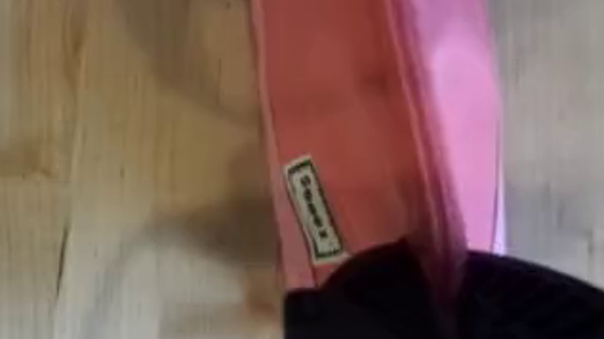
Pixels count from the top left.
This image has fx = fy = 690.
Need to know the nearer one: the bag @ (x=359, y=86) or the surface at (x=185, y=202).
The bag @ (x=359, y=86).
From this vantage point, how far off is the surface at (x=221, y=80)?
About 0.296 m.
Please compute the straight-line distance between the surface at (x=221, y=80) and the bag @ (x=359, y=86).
About 0.104 m.
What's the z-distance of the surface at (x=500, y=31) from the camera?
About 0.291 m.
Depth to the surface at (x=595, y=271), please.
About 0.266 m.
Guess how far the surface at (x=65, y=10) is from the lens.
About 0.309 m.
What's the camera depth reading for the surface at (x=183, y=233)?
About 0.281 m.
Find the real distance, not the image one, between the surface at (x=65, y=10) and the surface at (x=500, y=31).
About 0.186 m.
